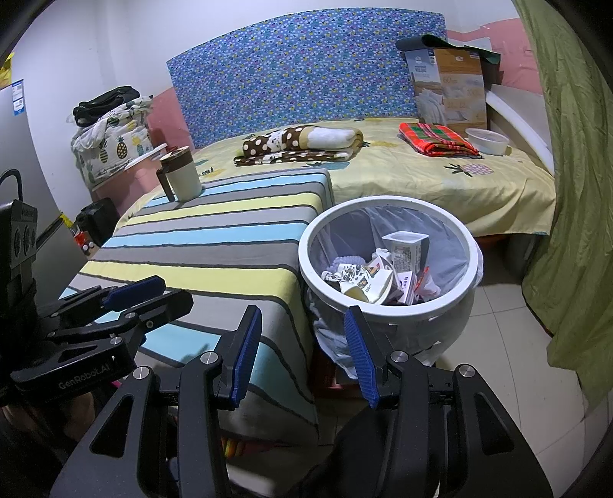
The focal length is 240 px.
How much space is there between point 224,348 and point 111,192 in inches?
61.79

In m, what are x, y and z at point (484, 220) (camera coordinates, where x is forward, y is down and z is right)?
(0.557, -0.102, 0.568)

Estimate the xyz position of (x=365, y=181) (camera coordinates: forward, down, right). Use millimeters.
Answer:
(627, -206, 185)

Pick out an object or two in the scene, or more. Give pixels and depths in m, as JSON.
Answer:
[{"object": "brown-and-cream mug", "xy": [179, 177], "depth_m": 0.523}, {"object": "white-rimmed trash bin", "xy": [469, 245], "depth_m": 0.248}, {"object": "white carton", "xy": [408, 249], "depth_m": 0.334}]

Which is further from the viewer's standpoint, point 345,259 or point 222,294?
point 345,259

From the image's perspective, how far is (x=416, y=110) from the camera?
1.197 metres

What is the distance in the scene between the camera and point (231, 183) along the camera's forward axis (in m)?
0.590

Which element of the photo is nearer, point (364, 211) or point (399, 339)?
point (399, 339)

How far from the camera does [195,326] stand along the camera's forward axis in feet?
0.808

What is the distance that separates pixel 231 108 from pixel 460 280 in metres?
1.693

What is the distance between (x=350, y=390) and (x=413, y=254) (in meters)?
0.276

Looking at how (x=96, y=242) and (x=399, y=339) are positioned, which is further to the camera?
(x=96, y=242)

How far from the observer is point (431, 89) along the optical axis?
0.851 metres

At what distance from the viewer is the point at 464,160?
25.75 inches

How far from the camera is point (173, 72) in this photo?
118.5 cm

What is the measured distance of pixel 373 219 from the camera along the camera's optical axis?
39.0 cm

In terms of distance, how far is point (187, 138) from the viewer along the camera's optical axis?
1.538m

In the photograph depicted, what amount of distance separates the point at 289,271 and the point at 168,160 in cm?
44.9
